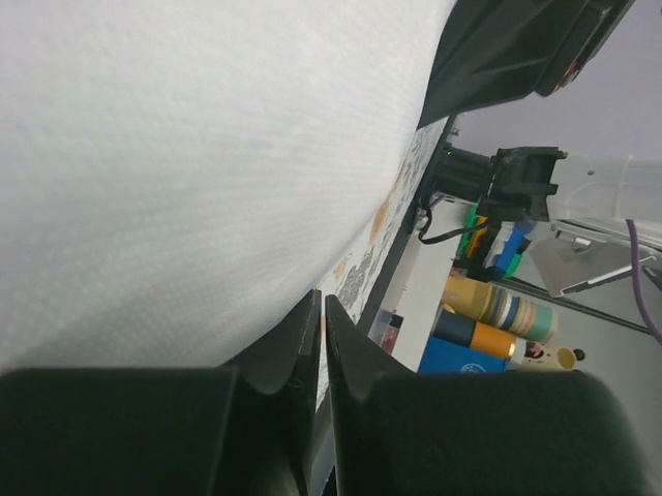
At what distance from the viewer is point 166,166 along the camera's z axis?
0.061 m

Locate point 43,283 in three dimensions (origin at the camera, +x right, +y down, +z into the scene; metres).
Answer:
(-0.034, 0.004, 0.049)

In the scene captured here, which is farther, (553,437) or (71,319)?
(71,319)

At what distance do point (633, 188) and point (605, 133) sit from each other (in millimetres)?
360

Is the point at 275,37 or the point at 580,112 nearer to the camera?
the point at 275,37

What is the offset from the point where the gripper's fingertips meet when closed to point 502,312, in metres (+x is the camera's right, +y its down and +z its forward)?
(1.244, 0.404, 2.649)

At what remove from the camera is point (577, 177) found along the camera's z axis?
440 mm

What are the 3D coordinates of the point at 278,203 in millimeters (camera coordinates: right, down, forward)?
(-11, -12, 100)

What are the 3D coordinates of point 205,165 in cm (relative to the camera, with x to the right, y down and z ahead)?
(-2.0, -1.5, 6.9)

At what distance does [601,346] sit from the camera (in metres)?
2.700

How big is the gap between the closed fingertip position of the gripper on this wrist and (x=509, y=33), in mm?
148

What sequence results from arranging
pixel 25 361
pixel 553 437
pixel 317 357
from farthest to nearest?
pixel 317 357
pixel 25 361
pixel 553 437

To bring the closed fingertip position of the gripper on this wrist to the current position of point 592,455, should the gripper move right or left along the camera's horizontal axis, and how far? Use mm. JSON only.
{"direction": "right", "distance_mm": 21}

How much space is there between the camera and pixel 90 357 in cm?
6.0

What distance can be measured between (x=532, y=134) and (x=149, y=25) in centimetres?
83.1

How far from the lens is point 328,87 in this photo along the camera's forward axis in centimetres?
10.3

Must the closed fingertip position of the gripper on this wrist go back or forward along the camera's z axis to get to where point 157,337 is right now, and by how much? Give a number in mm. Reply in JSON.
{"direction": "back", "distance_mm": 76}

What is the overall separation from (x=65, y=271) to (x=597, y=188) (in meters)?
0.503

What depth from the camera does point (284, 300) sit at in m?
0.133

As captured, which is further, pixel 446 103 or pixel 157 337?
pixel 446 103

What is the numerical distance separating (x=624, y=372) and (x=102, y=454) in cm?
330.3

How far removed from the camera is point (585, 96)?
26.18 inches

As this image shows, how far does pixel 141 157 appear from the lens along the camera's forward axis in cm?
5.6

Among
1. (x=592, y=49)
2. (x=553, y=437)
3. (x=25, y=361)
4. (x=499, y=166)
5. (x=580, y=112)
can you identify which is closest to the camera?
(x=553, y=437)

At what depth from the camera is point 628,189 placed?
0.413 metres
